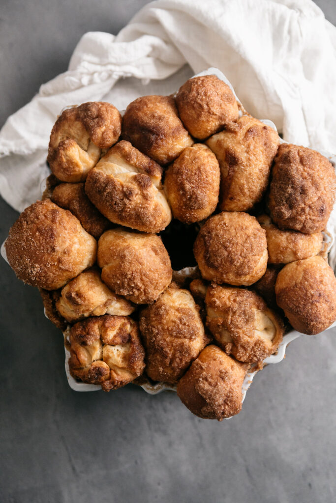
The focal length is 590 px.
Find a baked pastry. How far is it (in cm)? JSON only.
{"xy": [171, 334], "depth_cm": 41.3}
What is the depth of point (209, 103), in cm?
42.2
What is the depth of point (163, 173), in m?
0.431
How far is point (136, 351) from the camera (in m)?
0.417
